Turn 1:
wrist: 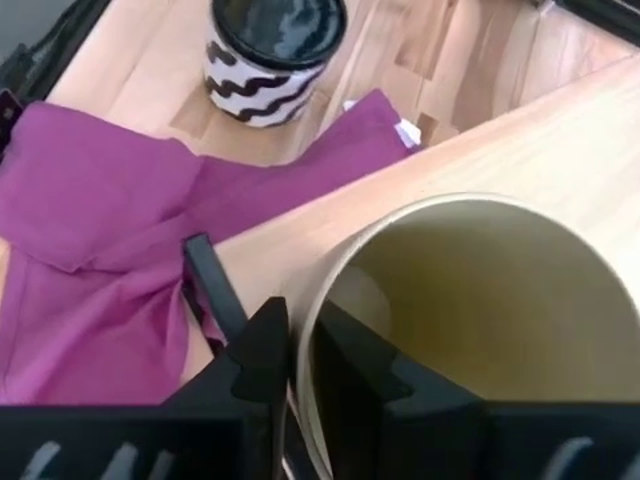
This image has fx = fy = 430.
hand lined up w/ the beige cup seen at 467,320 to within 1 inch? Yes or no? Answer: no
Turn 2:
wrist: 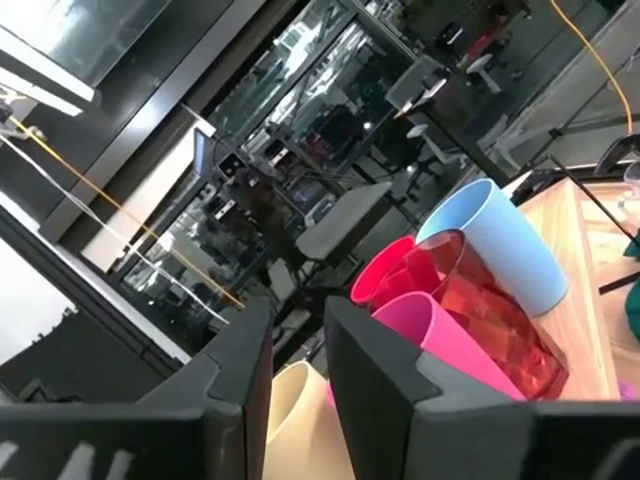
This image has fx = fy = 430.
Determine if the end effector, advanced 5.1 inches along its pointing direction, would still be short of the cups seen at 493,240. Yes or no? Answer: yes
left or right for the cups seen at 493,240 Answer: right
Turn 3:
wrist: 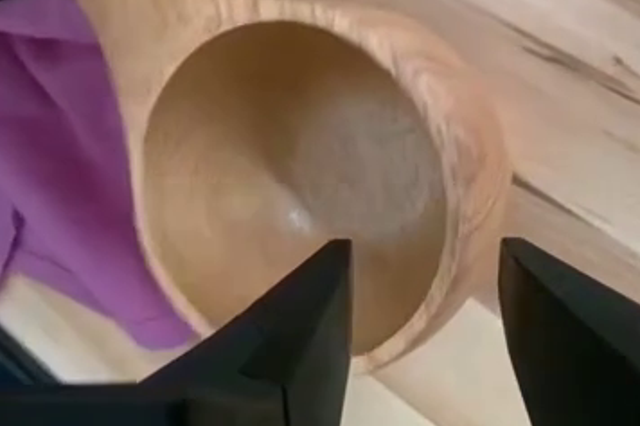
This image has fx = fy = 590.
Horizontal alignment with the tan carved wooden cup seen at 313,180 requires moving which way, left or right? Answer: left
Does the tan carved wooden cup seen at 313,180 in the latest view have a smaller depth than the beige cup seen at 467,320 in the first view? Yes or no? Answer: no
